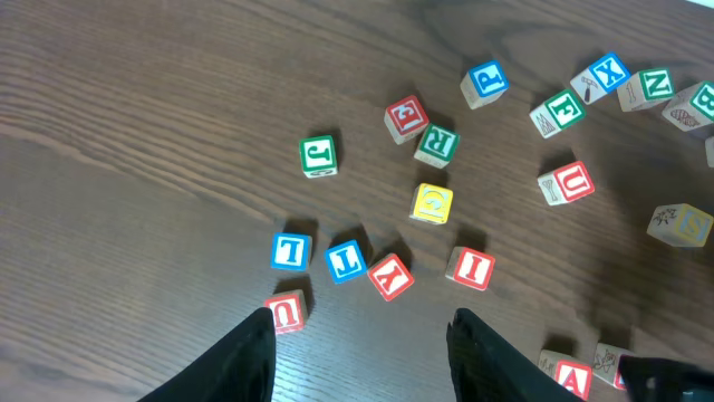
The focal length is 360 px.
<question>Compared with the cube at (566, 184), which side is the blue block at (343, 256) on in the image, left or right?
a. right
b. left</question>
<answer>b</answer>
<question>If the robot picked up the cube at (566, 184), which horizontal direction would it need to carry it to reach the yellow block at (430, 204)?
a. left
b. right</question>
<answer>a</answer>
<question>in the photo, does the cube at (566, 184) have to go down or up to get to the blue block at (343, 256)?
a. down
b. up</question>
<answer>a</answer>
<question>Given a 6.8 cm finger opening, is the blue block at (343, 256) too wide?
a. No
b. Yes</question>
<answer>a</answer>
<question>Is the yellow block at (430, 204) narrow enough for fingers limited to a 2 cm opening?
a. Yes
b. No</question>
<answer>b</answer>
